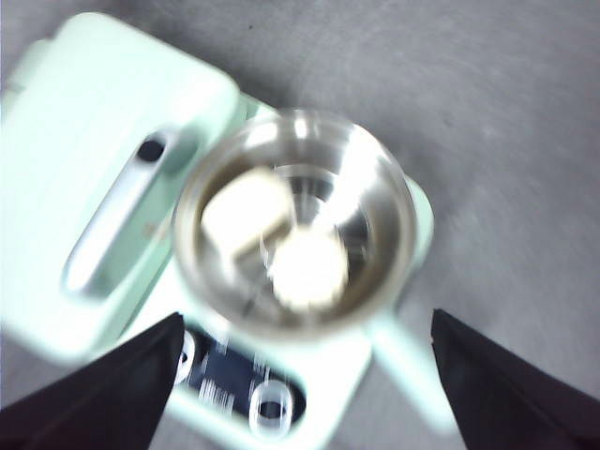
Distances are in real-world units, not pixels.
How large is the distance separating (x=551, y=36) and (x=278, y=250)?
1.189 ft

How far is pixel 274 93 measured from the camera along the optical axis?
1.388 feet

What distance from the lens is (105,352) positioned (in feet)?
1.098

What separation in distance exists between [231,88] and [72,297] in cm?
19.6

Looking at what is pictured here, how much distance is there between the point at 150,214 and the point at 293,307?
127 mm

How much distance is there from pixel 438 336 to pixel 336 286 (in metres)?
0.170

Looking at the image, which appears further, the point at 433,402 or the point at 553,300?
the point at 553,300

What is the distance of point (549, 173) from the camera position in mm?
408

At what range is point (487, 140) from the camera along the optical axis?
41.4 cm

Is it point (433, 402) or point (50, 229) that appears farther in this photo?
point (50, 229)

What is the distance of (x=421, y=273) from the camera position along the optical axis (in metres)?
0.398

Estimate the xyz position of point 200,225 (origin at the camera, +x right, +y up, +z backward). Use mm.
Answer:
(-71, -1, -278)

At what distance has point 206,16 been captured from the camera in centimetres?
43.4

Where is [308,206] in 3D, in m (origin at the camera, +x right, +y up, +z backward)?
(0.001, 0.012, -0.299)

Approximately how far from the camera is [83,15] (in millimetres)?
340

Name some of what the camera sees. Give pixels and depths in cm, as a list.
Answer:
- rounder pale bun (308, 267): 28.6 cm
- squarish cream bun (245, 211): 28.0 cm

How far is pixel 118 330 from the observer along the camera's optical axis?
0.333m

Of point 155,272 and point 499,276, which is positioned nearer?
point 155,272
